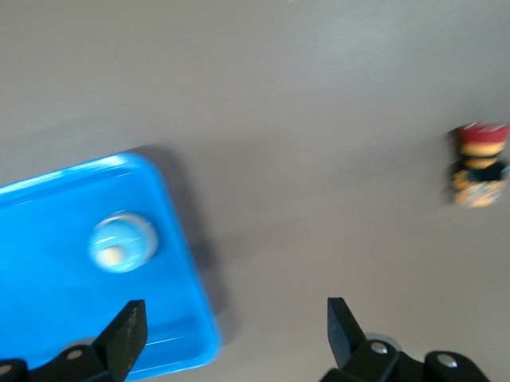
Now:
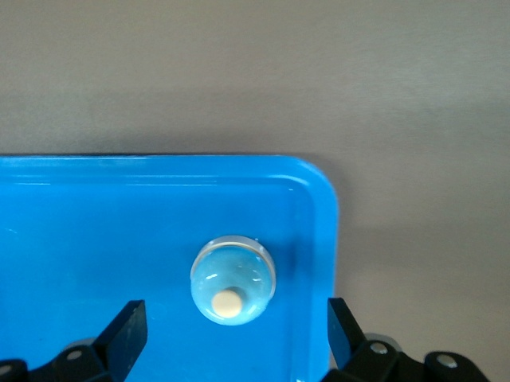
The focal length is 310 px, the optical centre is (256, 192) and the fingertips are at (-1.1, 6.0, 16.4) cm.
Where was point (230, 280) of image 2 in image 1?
[112, 241]
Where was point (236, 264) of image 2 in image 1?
[116, 231]
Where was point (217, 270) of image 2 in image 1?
[104, 237]
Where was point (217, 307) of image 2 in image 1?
[108, 259]
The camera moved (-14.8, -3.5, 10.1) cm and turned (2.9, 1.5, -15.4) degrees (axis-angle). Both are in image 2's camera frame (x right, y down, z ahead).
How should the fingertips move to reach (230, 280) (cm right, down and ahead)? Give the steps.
Match in image 1: (112, 241)
Lens distortion: small
With the camera's turn undone = (112, 241) rotated by (-2.9, -1.5, 15.4) degrees = (91, 216)
Disparity in x = 91 - 230 = -139 px
Pixels from centre = 91 - 256 = -165 px
Depth = (focal length * move right - pixels from centre * move ahead) / disparity = (310 * (-14.8) - (-165) * 10.1) / (-139) = (-4588 - (-1666.5)) / (-139) = -2921.5 / (-139) = 21.0 cm
Right of the camera = (x - centre x) * depth / focal length = (230 - 256) * 21.0 / 310 = -1.8 cm
Down from the camera = (y - centre y) * depth / focal length = (280 - 192) * 21.0 / 310 = 6.0 cm
Offset = (right, down, depth) - fingertips = (-1.8, 6.0, 21.0) - (-1.1, 6.0, 16.4) = (-0.7, 0.0, 4.6) cm
Would closing now pinch that exact spot? no
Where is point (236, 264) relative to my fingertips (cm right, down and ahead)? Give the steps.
Match in image 1: (116, 231)
Lens distortion: small
With the camera's turn undone = (116, 231) rotated by (-2.9, -1.5, 15.4) degrees = (98, 207)
Disparity in x = 98 - 236 = -138 px
Pixels from centre = 98 - 256 = -158 px
Depth = (focal length * move right - pixels from centre * move ahead) / disparity = (310 * (-14.8) - (-158) * 10.1) / (-138) = (-4588 - (-1595.8)) / (-138) = -2992.2 / (-138) = 21.7 cm
Right of the camera = (x - centre x) * depth / focal length = (236 - 256) * 21.7 / 310 = -1.4 cm
Down from the camera = (y - centre y) * depth / focal length = (264 - 192) * 21.7 / 310 = 5.0 cm
Offset = (right, down, depth) - fingertips = (-1.4, 5.0, 21.7) - (-1.1, 6.0, 16.4) = (-0.3, -1.0, 5.3) cm
Would closing now pinch that exact spot? no
